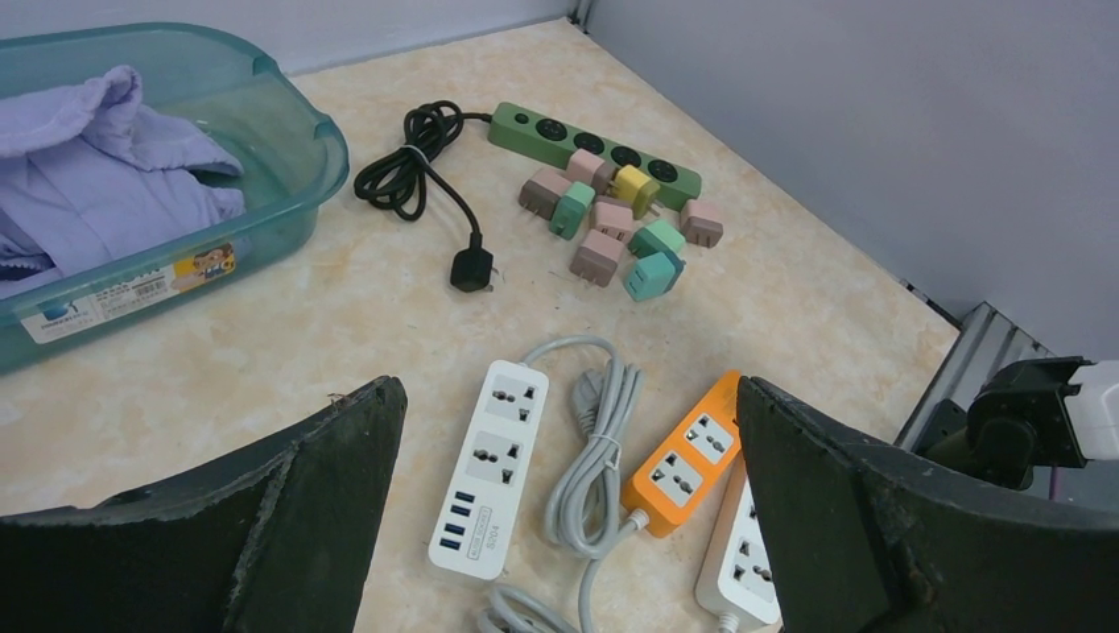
(1) Which way, left or right, should the socket located at (471,534) be dragged across the image to reach the yellow plug located at (669,484)?
Solution: Right.
(2) Quick check: is the socket located at (471,534) too wide for fingers that open to 1 inch? (Y/N)
Solution: Y.
